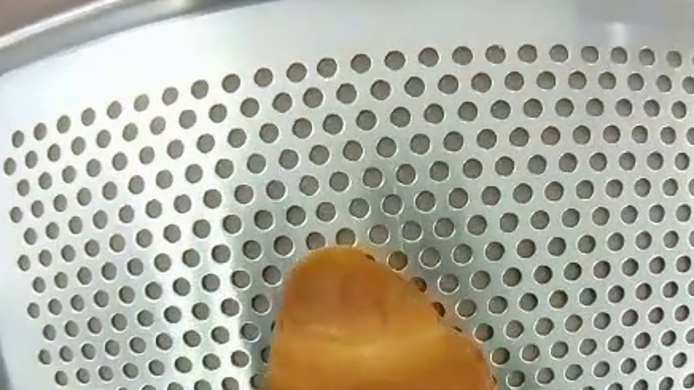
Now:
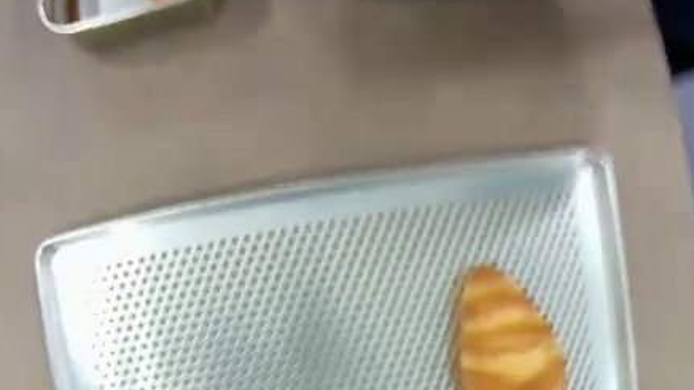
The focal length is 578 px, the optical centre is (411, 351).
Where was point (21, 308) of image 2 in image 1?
out of view
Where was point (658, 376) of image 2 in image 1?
out of view
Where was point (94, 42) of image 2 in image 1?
out of view
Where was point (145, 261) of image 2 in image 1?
[149, 107]
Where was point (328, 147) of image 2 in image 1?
out of view
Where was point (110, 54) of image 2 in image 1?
out of view
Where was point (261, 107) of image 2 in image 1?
out of view
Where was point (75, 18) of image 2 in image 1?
out of view
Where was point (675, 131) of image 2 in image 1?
out of view
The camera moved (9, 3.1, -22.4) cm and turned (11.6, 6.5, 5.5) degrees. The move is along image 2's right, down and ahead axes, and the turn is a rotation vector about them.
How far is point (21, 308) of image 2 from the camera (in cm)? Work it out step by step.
Match in image 1: out of view, so can't triangulate
Depth by eye: about 33.8 cm
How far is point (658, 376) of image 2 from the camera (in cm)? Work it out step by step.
Match in image 1: out of view, so can't triangulate
Depth by eye: about 42.9 cm
